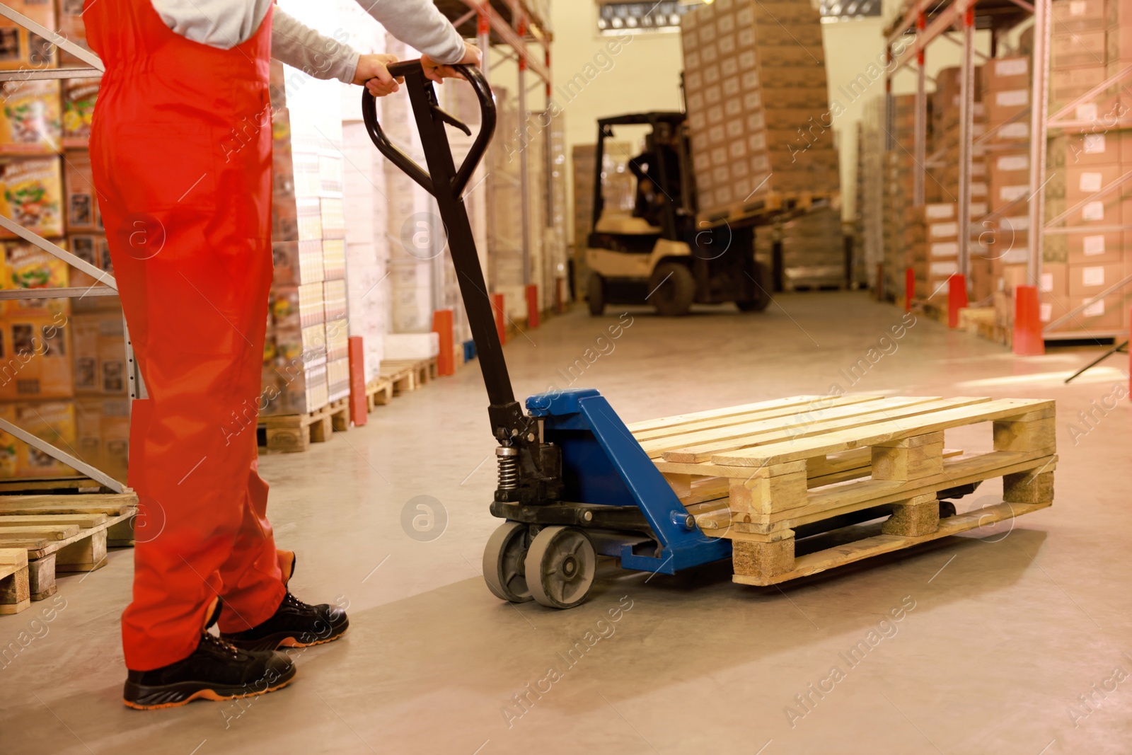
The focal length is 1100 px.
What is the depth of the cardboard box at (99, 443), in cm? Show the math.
Edge pixels: (121, 396), (121, 481)
Actual span ≈ 33.8 cm
Apparent span = 481 - 396 = 85 px
Distance from the camera = focal length × actual span / apparent span = 1100 × 33.8 / 85 = 437.4 cm
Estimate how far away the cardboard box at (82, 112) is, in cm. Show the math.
Edge pixels: (81, 78), (79, 147)
Actual span ≈ 26.2 cm
Apparent span = √((81 - 79)² + (147 - 78)²) = 69 px
Distance from the camera = focal length × actual span / apparent span = 1100 × 26.2 / 69 = 417.7 cm
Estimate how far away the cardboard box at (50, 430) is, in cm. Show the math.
Edge pixels: (45, 401), (45, 475)
Actual span ≈ 29.0 cm
Apparent span = 475 - 401 = 74 px
Distance from the camera = focal length × actual span / apparent span = 1100 × 29.0 / 74 = 431.1 cm
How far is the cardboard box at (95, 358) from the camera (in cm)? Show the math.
Edge pixels: (97, 312), (101, 394)
Actual span ≈ 31.9 cm
Apparent span = √((101 - 97)² + (394 - 312)²) = 82 px
Distance from the camera = focal length × actual span / apparent span = 1100 × 31.9 / 82 = 427.9 cm
